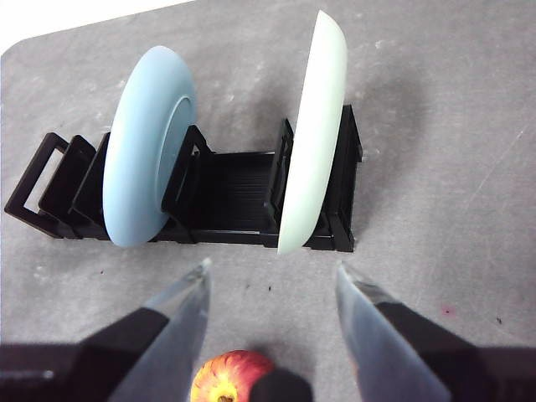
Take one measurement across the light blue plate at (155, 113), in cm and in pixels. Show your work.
Real size ≈ 18.5 cm
Opposite edges: (120, 245), (172, 51)
Size in the image = √((172 − 120)² + (245 − 51)²) = 201 px
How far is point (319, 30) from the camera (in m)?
0.25
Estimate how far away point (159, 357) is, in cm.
8.4
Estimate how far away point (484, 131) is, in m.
0.39
